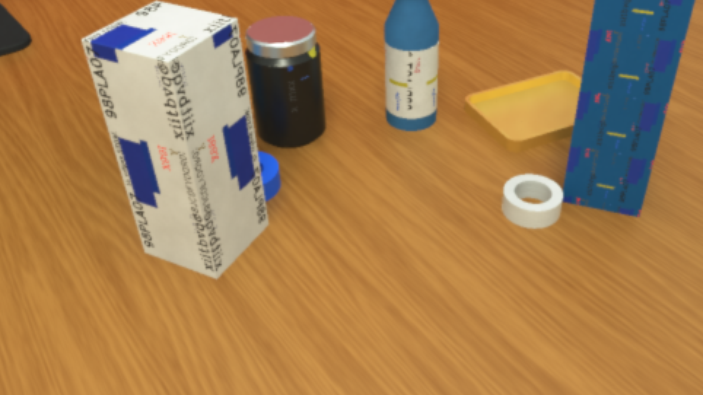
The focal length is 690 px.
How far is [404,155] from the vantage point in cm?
65.9

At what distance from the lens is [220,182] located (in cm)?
51.1

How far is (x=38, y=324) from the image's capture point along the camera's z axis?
0.52m

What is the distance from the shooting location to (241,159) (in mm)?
526

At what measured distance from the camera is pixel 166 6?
1.611 ft

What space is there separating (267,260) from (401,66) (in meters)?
0.23

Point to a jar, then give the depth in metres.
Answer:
(286, 80), 0.624 metres

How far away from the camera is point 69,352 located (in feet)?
1.63

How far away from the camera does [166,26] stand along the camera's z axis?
0.47 meters

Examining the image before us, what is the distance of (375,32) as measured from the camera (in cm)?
87.1

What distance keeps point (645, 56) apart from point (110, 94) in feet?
1.23

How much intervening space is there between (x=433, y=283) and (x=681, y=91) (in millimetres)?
409

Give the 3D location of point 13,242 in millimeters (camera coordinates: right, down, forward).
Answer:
(-269, 35, 589)

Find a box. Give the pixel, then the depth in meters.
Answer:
(627, 76), 0.499 meters

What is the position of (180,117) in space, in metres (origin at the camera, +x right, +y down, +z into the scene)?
(-0.108, -0.052, 0.452)
